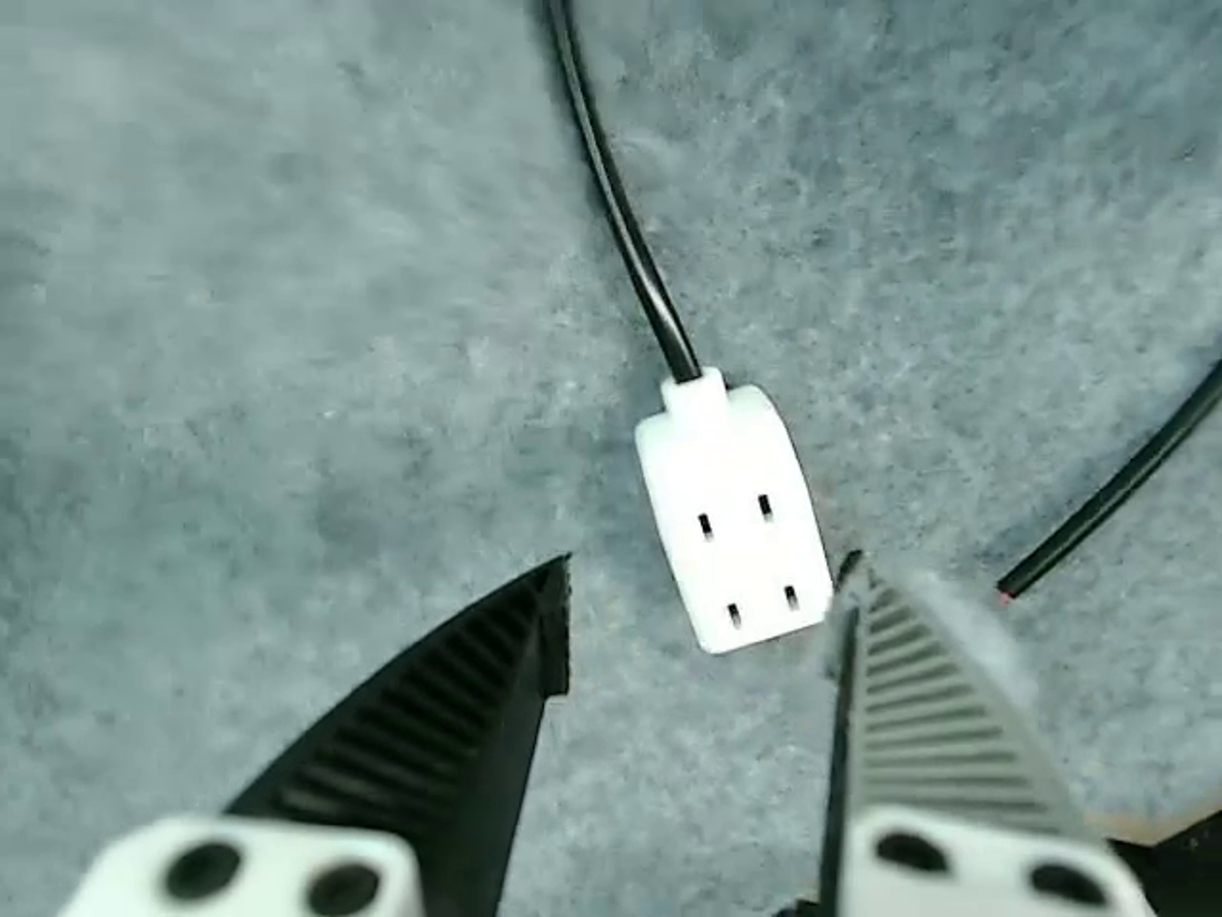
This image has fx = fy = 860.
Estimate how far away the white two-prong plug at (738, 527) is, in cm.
17.3
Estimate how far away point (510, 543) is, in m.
0.19
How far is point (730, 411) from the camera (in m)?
0.16
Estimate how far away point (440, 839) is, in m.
0.08
